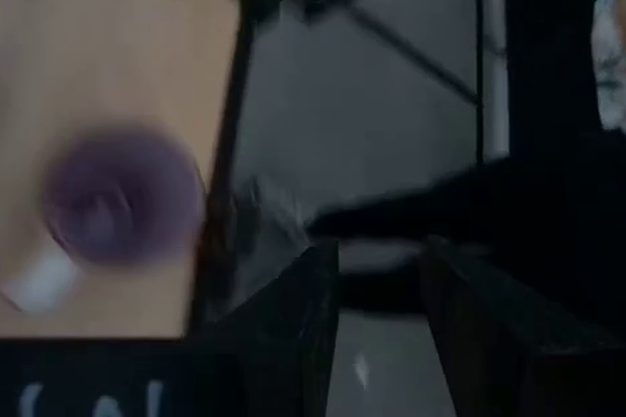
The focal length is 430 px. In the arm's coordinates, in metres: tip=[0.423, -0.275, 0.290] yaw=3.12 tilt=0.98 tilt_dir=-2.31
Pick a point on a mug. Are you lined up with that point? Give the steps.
Mug: pixel (123, 197)
Spot straight below the gripper: (79, 300)
Error right in the image ≈ 0.013 m
Error up in the image ≈ 0.075 m
Image right, in the arm's axes = (cos(yaw), sin(yaw)) = (cos(3.12), sin(3.12)) = (-1.000, 0.022)
Image up, in the arm's axes = (-sin(yaw), cos(yaw)) = (-0.022, -1.000)
Move = error right * image right + error up * image up = 0.013 * (-1.000, 0.022) + 0.075 * (-0.022, -1.000) = (-0.015, -0.075) m
Target = tip + move = (0.423, -0.275) + (-0.015, -0.075) = (0.408, -0.350) m
Length of the move = sqrt((-0.015)^2 + (-0.075)^2) = 0.076 m
Lined up (within 0.02 m)? 0.076 >= 0.02, so no
